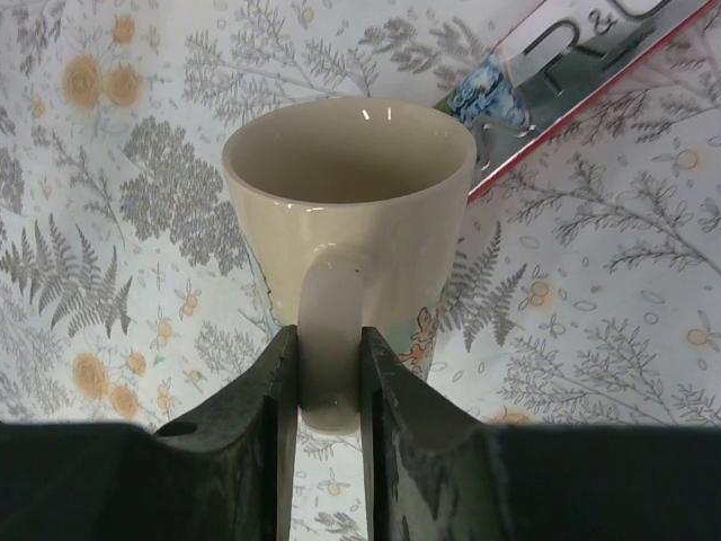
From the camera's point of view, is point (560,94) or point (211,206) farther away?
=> point (211,206)
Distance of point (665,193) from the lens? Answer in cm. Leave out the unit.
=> 25.2
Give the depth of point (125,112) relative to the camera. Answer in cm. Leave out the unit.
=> 35.0
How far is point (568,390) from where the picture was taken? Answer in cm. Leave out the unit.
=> 28.0
